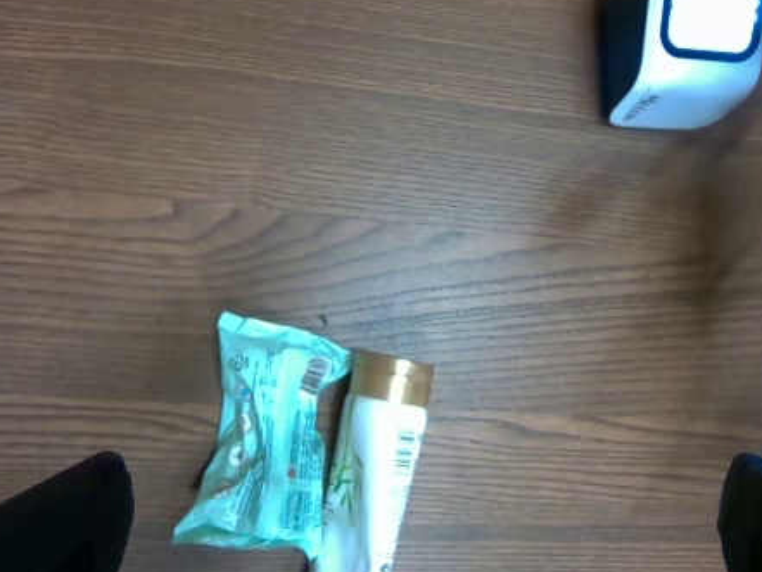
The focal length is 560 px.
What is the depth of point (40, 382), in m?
0.318
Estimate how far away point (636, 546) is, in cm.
37.9
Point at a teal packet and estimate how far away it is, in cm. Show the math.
Position in the image: (254, 510)
Endpoints: (245, 546), (291, 330)
Size in the image = √((291 − 245)² + (546 − 330)²) = 221 px
Actual size ≈ 12.2 cm
Depth = focal length × actual size ÷ size in the image = 560 × 12.2 ÷ 221 = 30.9 cm
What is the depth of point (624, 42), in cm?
38.2
